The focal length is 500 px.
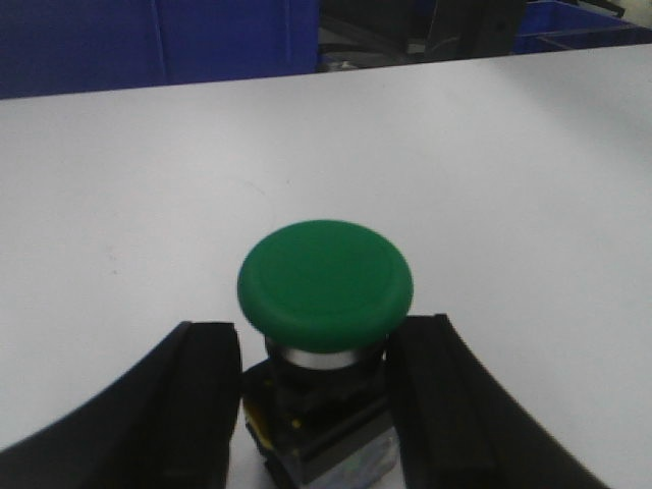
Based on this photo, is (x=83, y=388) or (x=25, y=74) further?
(x=25, y=74)

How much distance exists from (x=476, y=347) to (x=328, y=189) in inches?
4.17

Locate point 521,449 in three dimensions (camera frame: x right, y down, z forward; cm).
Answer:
(2.9, 3.2, 7.3)

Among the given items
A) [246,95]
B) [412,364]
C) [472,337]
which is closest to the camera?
[412,364]

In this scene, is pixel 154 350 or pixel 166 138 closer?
pixel 154 350

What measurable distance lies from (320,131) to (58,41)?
0.687 feet

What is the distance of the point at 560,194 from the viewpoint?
264 millimetres

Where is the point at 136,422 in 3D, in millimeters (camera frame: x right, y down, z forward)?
(-26, 29, 75)

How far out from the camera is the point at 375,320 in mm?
97

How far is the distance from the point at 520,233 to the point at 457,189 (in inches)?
1.55

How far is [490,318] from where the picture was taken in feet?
0.654

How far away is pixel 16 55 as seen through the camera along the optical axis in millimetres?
355

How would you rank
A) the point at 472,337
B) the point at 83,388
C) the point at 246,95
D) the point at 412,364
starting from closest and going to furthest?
the point at 412,364
the point at 83,388
the point at 472,337
the point at 246,95

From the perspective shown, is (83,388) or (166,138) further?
(166,138)

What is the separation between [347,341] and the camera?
97 millimetres

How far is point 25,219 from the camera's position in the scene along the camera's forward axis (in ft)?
0.740

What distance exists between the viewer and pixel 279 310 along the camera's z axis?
9.9cm

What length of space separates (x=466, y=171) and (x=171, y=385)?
0.727 feet

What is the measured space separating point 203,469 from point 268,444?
5.1cm

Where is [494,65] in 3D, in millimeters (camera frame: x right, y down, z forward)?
(135, -119, 383)

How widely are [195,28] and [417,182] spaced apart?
9.03 inches

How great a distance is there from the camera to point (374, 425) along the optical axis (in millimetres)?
125

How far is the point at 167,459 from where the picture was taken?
77 mm
